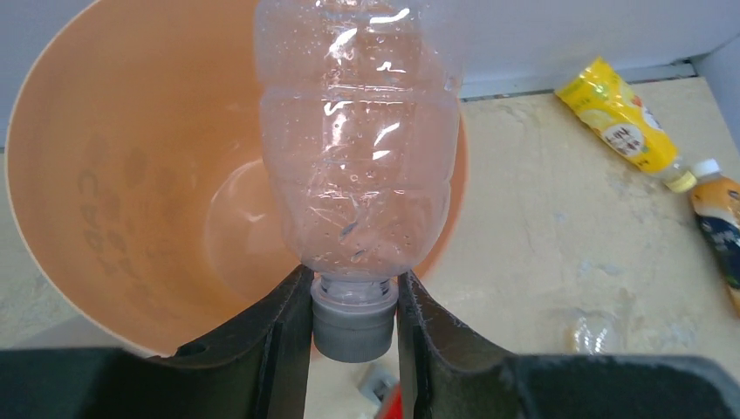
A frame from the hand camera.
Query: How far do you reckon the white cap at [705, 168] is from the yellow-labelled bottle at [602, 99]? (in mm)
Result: Roughly 175 mm
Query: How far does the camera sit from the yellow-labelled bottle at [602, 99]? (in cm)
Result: Roughly 47.6 cm
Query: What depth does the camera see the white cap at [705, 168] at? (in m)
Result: Roughly 0.498 m
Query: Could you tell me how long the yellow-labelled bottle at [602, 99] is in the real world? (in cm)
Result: Roughly 21.8 cm
